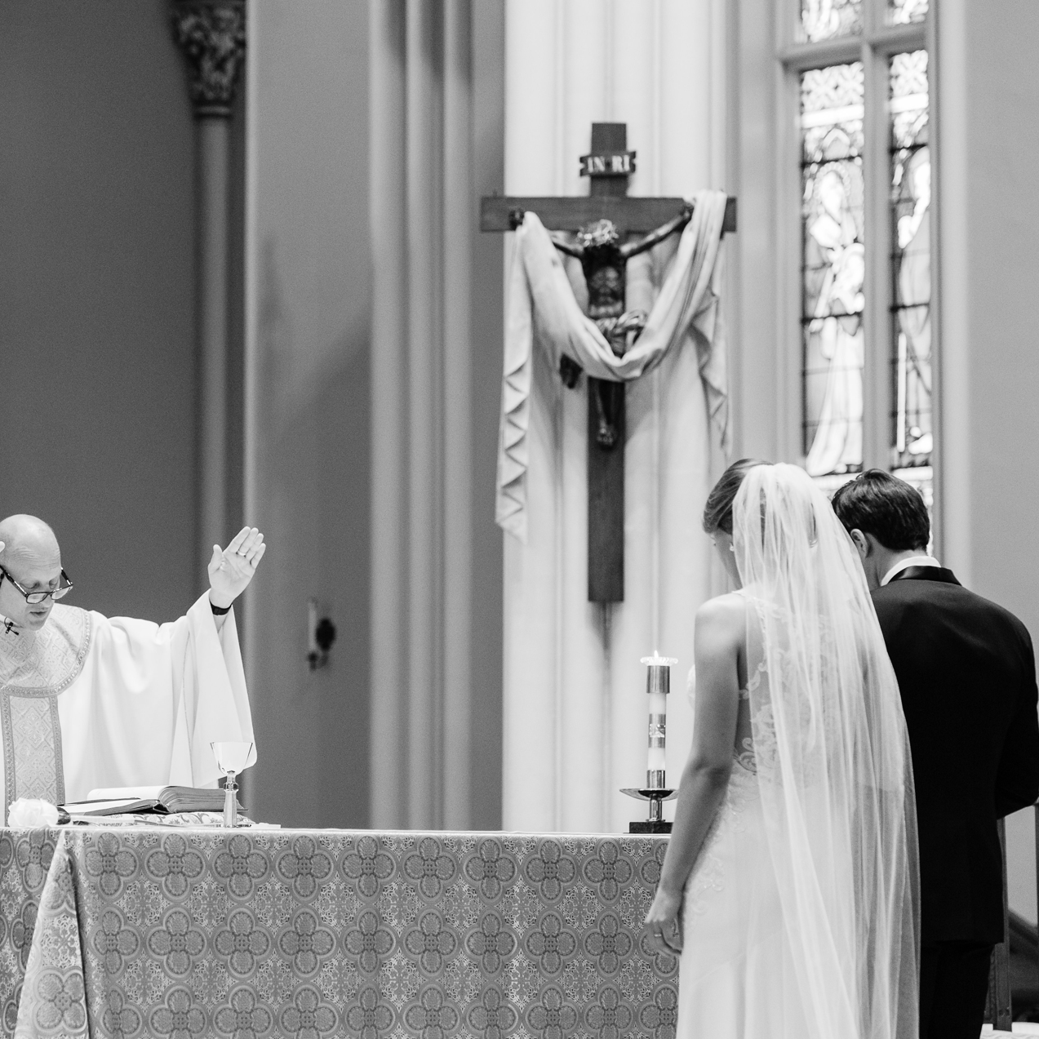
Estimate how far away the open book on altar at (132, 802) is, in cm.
981.2
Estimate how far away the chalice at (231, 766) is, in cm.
960.2
